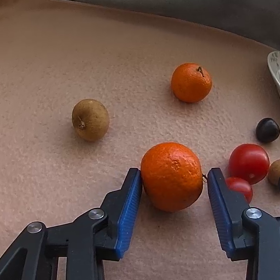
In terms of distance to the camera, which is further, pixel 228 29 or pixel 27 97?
pixel 228 29

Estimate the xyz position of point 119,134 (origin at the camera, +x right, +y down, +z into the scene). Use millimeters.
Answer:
(-15, -4, 155)

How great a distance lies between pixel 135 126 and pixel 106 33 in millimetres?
134

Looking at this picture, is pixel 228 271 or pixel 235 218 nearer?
pixel 235 218

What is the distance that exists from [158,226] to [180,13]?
0.834 ft

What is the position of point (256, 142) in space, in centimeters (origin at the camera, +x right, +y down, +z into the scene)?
(10.8, 0.4, 17.6)

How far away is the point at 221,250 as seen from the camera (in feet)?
0.38

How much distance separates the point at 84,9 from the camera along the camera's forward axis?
24.0cm

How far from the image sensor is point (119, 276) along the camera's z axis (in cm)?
9.9

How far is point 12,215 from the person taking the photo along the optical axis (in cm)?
10.5

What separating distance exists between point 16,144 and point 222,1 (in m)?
0.28

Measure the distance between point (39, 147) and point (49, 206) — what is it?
0.04m

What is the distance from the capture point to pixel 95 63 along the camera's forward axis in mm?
193

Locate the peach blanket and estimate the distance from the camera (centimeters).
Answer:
(7,166), 12.2 centimeters

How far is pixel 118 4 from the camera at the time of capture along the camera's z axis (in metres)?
0.24

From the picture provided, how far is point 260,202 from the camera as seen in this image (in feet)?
0.46

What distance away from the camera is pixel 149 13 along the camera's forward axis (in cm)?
24.6

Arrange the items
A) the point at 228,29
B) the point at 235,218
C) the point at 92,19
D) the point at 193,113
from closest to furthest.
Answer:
the point at 235,218 < the point at 193,113 < the point at 92,19 < the point at 228,29
